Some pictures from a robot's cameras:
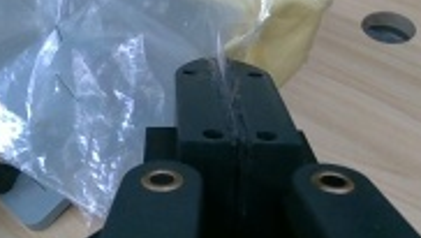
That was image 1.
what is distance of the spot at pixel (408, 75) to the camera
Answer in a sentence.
From the lens, the spot at pixel (408, 75) is about 450 mm away.
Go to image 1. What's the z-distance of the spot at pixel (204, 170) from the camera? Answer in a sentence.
The photo places the spot at pixel (204, 170) at a depth of 84 mm.
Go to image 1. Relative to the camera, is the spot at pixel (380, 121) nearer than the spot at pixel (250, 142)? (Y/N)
N
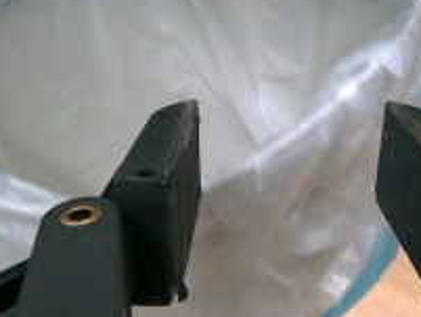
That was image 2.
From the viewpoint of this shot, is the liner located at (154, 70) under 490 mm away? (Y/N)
Y
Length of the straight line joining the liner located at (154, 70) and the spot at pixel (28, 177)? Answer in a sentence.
In the real scene, the liner located at (154, 70) and the spot at pixel (28, 177) are separated by 105 mm, point to point.
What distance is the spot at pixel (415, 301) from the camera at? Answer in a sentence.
The scene depth at the spot at pixel (415, 301) is 333 mm.
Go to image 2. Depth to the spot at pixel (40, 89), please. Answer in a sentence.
The distance between the lens and the spot at pixel (40, 89) is 267 mm.
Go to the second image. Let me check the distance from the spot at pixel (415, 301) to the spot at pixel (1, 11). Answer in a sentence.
In the real scene, the spot at pixel (415, 301) and the spot at pixel (1, 11) are separated by 329 mm, point to point.
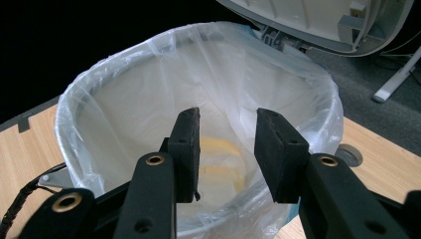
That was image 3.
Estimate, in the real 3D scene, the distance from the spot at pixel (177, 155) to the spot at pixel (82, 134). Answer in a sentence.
Measured point to point, the spot at pixel (177, 155) and the spot at pixel (82, 134) are 123 mm apart.
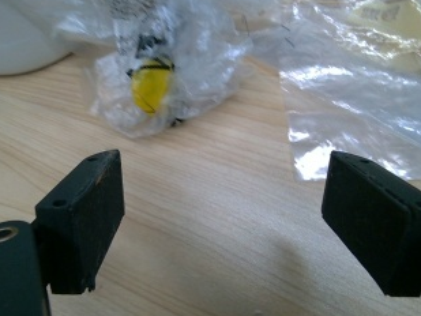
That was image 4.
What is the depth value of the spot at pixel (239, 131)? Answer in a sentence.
The scene depth at the spot at pixel (239, 131) is 153 mm.
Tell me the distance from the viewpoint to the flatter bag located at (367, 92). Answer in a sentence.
From the viewpoint of this photo, the flatter bag located at (367, 92) is 164 mm away.
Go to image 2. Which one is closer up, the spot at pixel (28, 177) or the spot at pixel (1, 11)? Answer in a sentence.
Comparing the spot at pixel (28, 177) and the spot at pixel (1, 11), the smaller distance from the camera belongs to the spot at pixel (1, 11).
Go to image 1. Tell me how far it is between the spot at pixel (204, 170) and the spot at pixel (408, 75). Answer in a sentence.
Between the spot at pixel (204, 170) and the spot at pixel (408, 75), the distance is 407 mm.
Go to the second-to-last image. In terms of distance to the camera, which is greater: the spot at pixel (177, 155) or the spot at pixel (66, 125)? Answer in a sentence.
Between the spot at pixel (66, 125) and the spot at pixel (177, 155), the one that lies farther from the camera is the spot at pixel (66, 125).
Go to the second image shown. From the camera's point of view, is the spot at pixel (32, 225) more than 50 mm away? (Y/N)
Y
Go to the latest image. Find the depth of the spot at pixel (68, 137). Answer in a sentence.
From the look of it, the spot at pixel (68, 137) is 151 mm from the camera.
